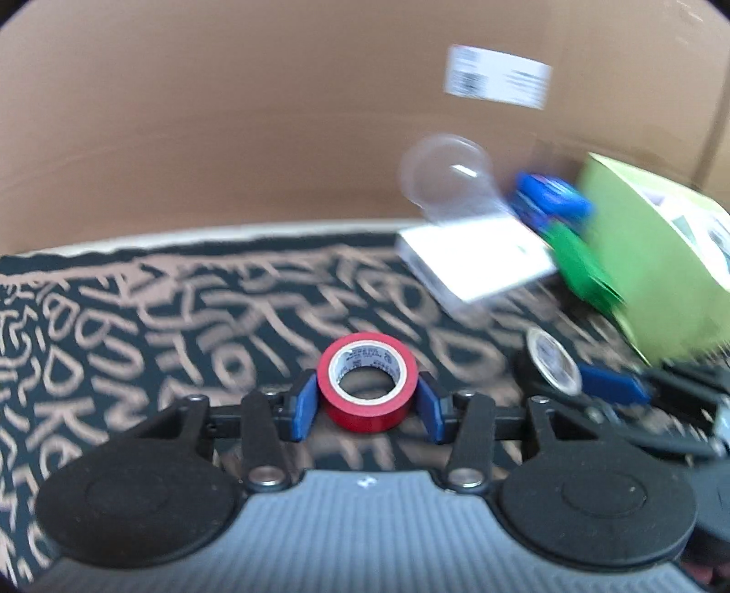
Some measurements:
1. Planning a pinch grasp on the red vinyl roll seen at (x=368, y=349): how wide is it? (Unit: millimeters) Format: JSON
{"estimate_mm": 42}
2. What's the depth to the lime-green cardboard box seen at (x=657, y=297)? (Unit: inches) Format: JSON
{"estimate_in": 6.9}
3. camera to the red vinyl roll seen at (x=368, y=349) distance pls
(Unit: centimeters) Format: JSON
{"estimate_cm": 15.8}
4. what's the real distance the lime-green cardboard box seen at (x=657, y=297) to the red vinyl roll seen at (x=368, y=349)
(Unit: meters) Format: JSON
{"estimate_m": 0.208}
